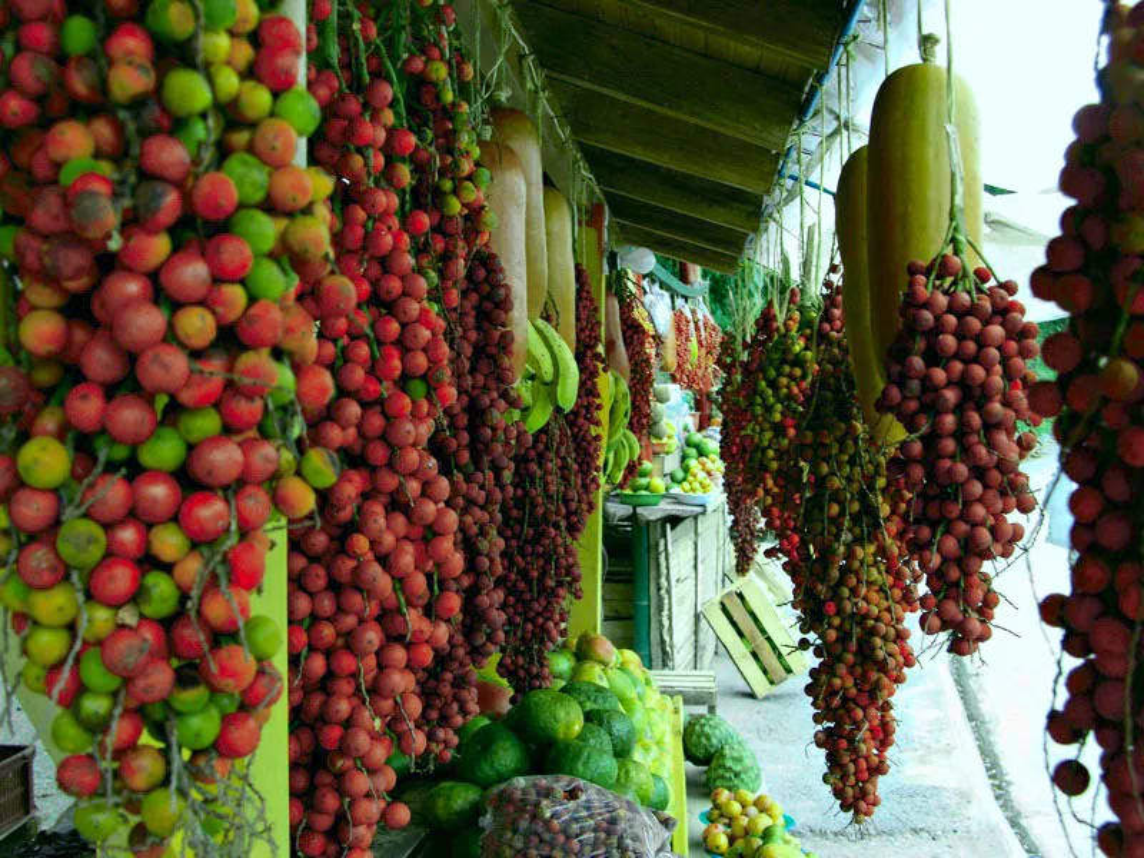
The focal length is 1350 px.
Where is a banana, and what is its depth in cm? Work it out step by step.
Position in the image: (561, 365)
Edge pixels: (542, 319), (574, 405)
Apparent size = √((574 − 542)² + (405 − 319)²) = 92 px
Physical size ≈ 15.3 cm
Distance = focal length × physical size / apparent size = 1350 × 15.3 / 92 = 224.5 cm
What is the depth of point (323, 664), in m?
1.44
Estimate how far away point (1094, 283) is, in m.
1.24
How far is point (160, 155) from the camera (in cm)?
117.4
